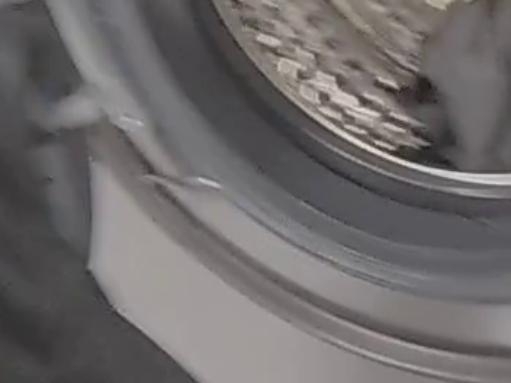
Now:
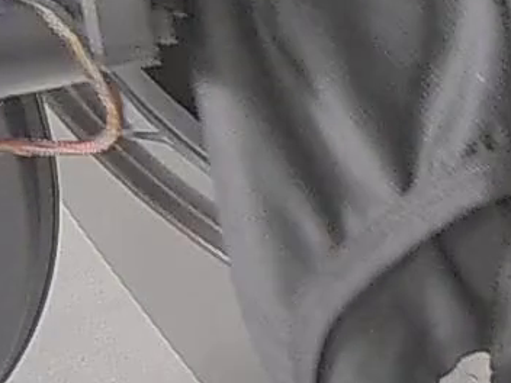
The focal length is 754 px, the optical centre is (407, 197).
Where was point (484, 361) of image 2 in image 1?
moved
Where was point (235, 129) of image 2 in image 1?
moved
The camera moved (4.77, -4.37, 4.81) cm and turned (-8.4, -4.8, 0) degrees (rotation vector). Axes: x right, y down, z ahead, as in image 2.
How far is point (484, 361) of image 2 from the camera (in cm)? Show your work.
Same point in image 1: it moved, so can't triangulate
Estimated depth: about 24.4 cm
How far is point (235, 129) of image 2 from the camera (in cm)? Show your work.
Same point in image 1: it moved, so can't triangulate
Estimated depth: about 21.4 cm
